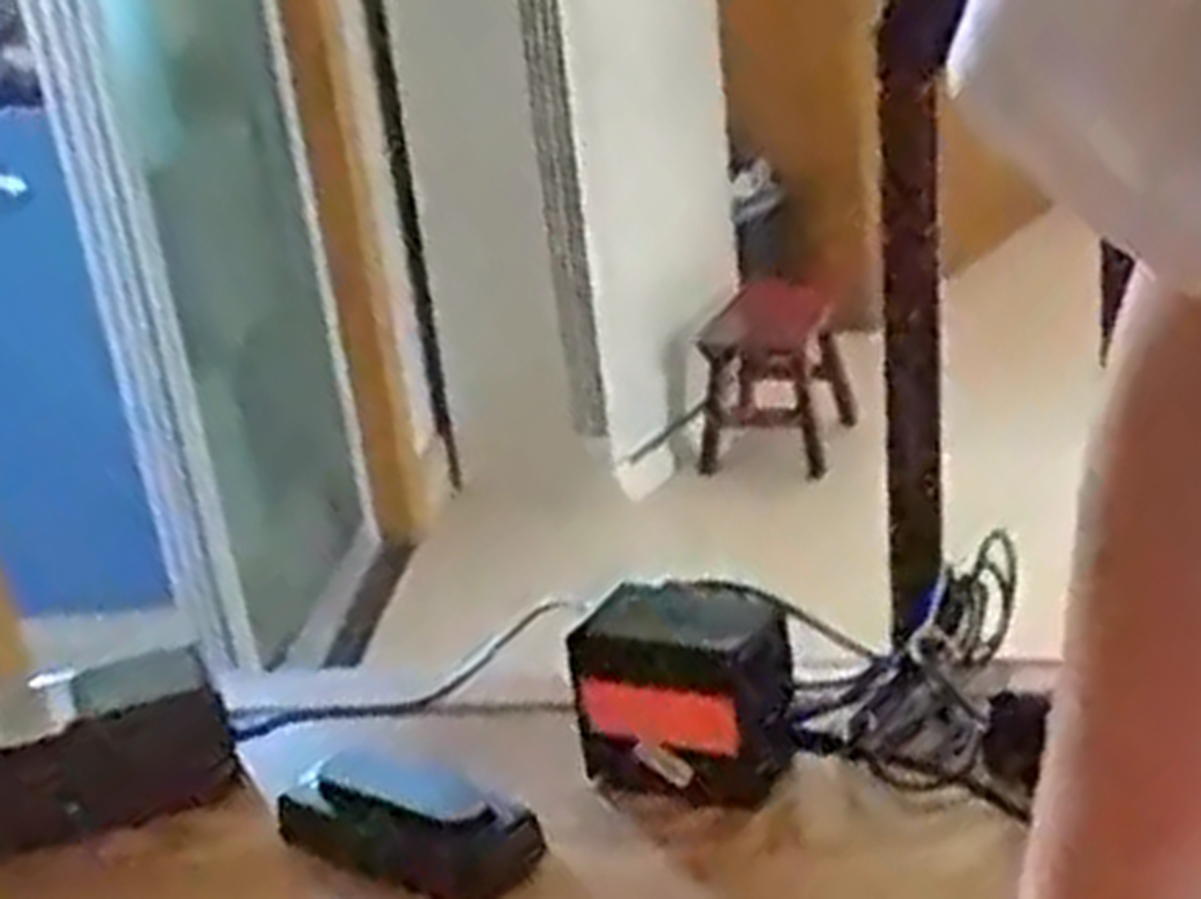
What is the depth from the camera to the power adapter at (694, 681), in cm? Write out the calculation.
Opposite edges: (570, 686), (794, 686)
Actual size parallel to the image plane ~ 8.9 cm
Size in pixels = 794 - 570 = 224 px
Focal length ~ 1850 px
Depth = focal length * actual size / size in pixels = 1850 * 8.9 / 224 = 73.5 cm
